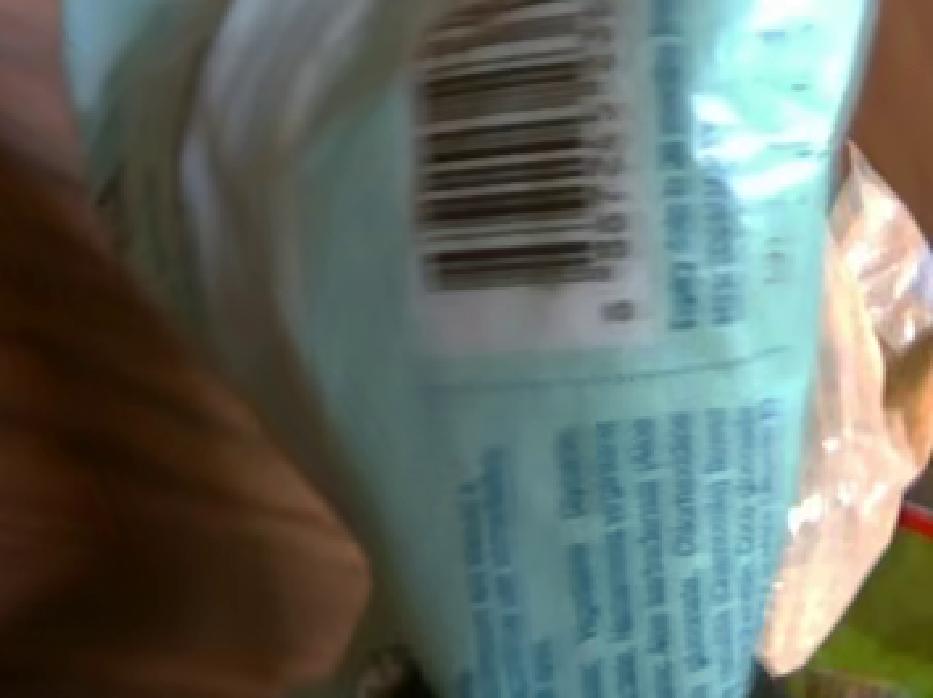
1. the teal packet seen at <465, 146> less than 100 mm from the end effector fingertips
Yes
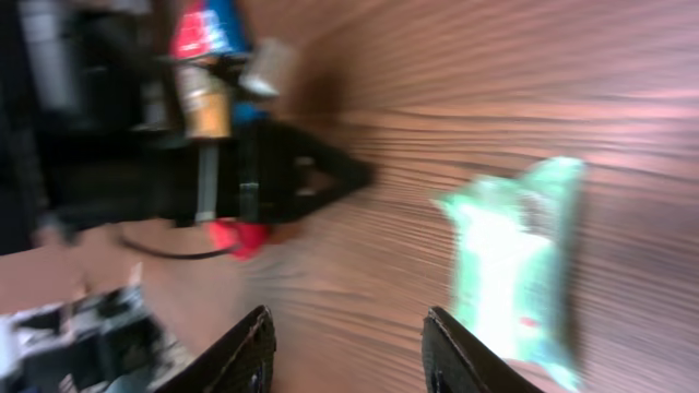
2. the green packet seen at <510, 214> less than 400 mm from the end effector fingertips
Yes
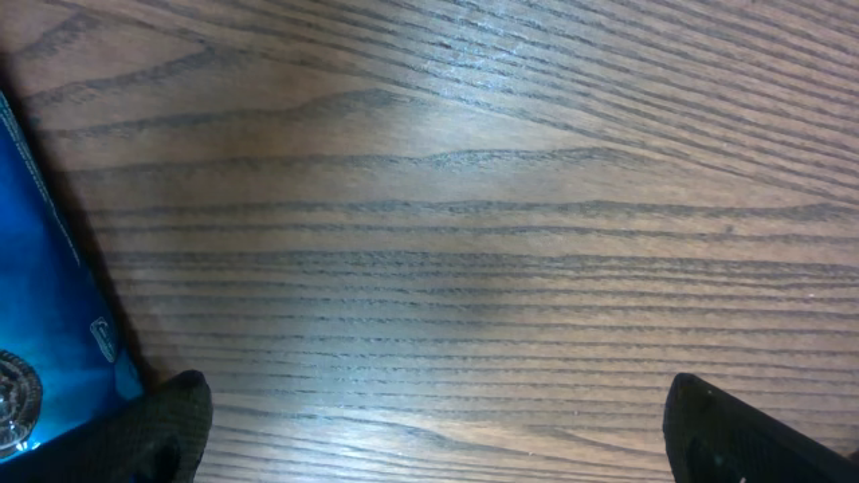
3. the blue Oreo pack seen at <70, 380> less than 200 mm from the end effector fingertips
Yes
